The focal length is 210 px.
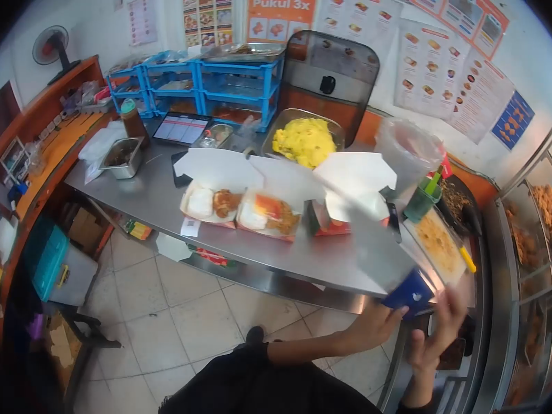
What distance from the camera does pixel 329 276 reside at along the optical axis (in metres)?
0.59

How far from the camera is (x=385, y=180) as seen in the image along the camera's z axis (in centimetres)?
58.8

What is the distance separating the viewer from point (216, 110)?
94.4cm

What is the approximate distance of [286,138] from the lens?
0.77 meters

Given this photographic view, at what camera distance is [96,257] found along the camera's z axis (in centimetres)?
125.9

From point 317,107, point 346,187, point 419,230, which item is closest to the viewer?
point 346,187

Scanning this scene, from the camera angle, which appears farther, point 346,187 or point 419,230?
point 419,230

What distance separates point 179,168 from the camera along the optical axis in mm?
606

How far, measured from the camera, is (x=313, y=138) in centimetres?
74.2

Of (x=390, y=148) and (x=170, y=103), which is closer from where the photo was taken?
(x=390, y=148)

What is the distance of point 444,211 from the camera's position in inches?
28.56

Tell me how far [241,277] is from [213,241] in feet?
2.35

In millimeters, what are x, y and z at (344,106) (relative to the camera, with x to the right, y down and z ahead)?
(309, -460, 857)

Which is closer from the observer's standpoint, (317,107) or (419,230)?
(419,230)

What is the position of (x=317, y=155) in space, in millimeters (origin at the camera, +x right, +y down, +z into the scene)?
(146, -182, 724)

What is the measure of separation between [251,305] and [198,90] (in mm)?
1251

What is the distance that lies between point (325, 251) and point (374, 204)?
0.710 feet

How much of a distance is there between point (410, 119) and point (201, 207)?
950mm

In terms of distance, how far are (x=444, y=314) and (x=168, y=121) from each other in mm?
1081

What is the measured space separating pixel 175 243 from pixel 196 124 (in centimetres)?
82.9

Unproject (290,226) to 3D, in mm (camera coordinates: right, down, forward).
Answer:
(42, 57, 614)

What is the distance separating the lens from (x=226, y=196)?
0.65 m

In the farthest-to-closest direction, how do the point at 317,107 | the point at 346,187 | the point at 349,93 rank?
the point at 317,107, the point at 349,93, the point at 346,187
